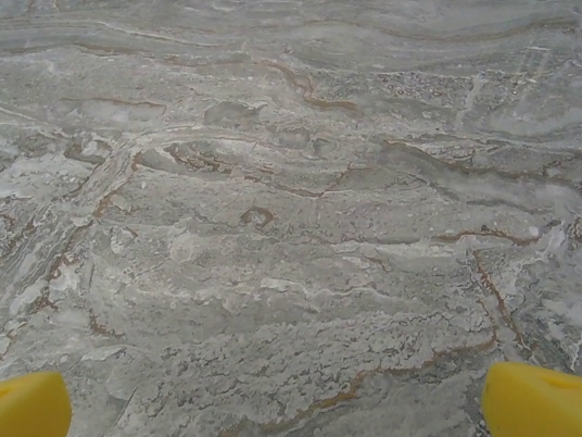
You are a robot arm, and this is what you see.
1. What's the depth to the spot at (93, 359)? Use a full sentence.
Measured from the camera, the spot at (93, 359) is 155 mm away.
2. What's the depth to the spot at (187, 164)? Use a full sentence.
Measured from the camera, the spot at (187, 164) is 218 mm away.
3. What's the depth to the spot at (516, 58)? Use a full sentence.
Measured from the camera, the spot at (516, 58) is 278 mm away.
